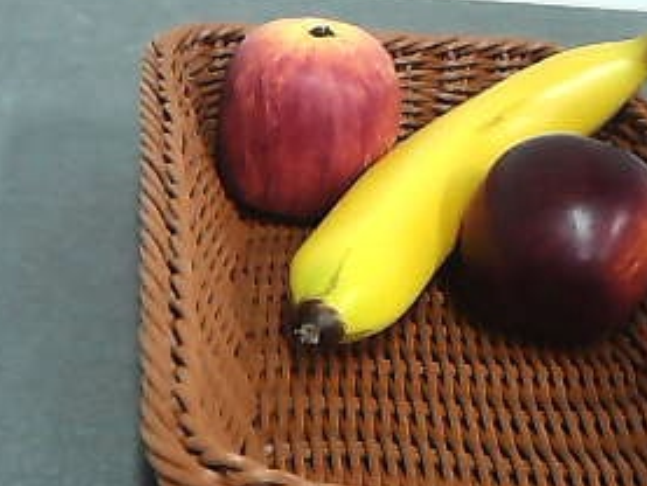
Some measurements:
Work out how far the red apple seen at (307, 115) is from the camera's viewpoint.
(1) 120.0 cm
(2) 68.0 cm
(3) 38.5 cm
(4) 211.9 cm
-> 3
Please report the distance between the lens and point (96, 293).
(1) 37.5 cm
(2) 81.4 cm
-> 1
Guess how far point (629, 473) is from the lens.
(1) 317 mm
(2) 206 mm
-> 1
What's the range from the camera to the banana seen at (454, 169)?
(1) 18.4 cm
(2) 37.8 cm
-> 2
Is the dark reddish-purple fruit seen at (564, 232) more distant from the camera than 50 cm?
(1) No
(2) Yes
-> 1
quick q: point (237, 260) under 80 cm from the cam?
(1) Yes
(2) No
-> 1
